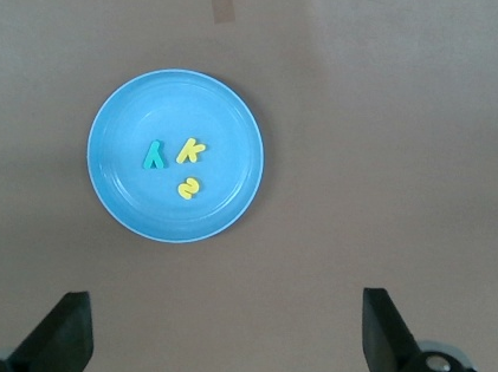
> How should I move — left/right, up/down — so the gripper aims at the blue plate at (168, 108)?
Approximately 9 centimetres left and 5 centimetres up.
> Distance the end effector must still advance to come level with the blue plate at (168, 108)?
About 37 centimetres, forward only.
